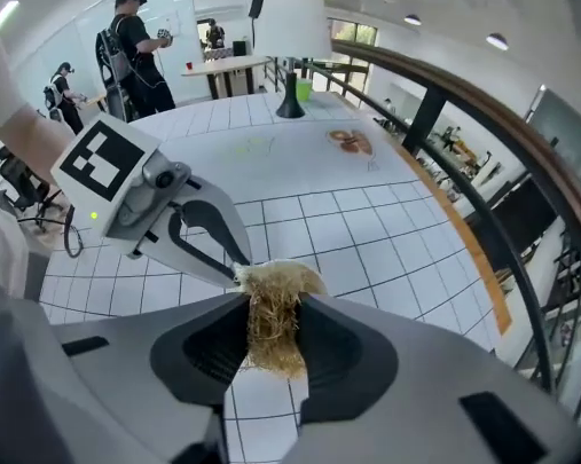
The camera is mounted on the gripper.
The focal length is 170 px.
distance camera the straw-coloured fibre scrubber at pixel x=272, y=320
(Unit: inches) Roughly 4in from the viewpoint.
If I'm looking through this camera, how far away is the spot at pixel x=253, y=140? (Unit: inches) Close to 17in.
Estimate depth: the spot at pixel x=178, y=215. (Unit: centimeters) 15cm, roughly.
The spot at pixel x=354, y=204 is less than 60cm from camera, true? yep
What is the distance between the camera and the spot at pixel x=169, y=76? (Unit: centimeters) About 211cm.
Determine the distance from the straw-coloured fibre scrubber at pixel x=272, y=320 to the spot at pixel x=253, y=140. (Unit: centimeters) About 45cm apart.
